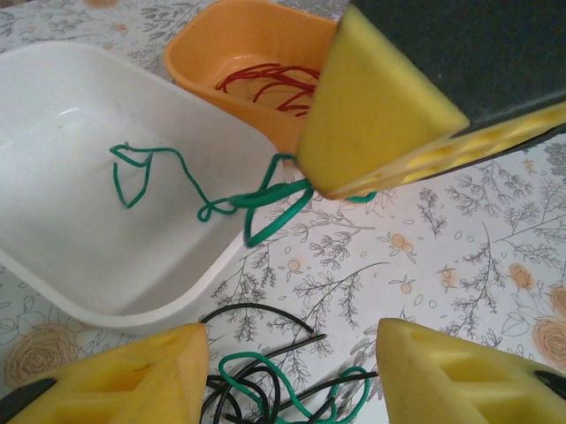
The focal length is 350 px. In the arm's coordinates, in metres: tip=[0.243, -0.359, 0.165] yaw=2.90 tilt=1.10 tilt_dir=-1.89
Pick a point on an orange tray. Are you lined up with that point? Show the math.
Orange tray: at (208, 36)
Going straight down, the gripper lands at: (260, 407)
Offset right in the image ≈ -0.067 m
Offset up in the image ≈ 0.322 m
Image right, in the arm's axes = (cos(yaw), sin(yaw)) = (cos(2.90), sin(2.90)) = (-0.971, 0.239)
Image up, in the arm's axes = (-sin(yaw), cos(yaw)) = (-0.239, -0.971)
Move = offset right × image right + offset up × image up = -0.067 × (-0.971, 0.239) + 0.322 × (-0.239, -0.971) = (-0.012, -0.329) m
New position = tip + move = (0.243, -0.359) + (-0.012, -0.329) = (0.231, -0.688) m
Distance to move = √((-0.012)² + (-0.329)²) = 0.329 m
Lined up (within 0.02 m)? 0.329 ≥ 0.02, so no
